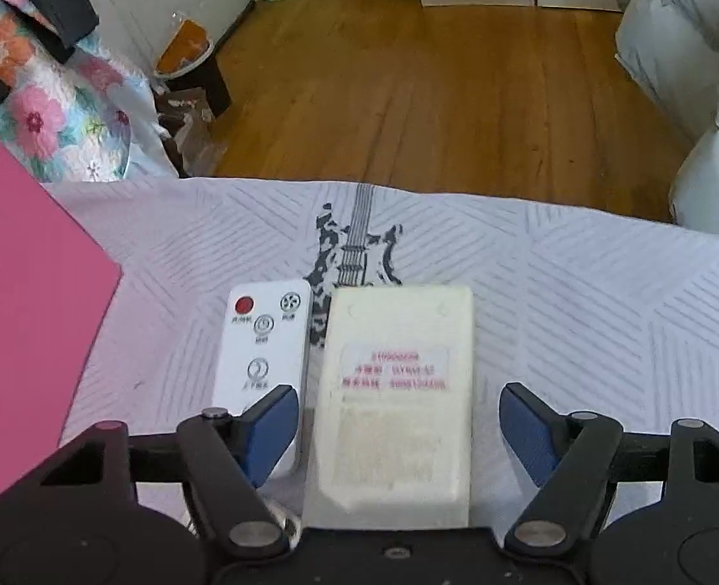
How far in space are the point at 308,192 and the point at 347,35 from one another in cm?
175.6

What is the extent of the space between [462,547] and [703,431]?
0.06m

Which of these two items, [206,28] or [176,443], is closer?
[176,443]

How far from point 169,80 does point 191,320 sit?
1483 mm

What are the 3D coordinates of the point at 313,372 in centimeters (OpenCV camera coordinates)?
(-1.8, 3.2, 19.2)

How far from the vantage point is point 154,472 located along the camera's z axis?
3.45 inches

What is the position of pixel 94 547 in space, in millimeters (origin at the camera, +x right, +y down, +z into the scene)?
(-36, 33, 50)

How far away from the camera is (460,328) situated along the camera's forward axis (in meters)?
0.17

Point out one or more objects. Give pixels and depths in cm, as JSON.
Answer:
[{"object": "striped cloth", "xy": [631, 303], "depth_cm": 17.1}, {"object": "cream block", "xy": [397, 394], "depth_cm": 16.1}]

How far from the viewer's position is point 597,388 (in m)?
0.16

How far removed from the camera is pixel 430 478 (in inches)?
5.72

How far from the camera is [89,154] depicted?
0.96 m

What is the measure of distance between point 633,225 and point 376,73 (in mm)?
1519

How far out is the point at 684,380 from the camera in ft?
0.49

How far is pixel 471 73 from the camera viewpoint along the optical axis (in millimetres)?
1413

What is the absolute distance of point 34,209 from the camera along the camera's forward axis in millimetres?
178

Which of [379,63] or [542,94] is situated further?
[379,63]

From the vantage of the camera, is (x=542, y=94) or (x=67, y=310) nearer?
(x=67, y=310)
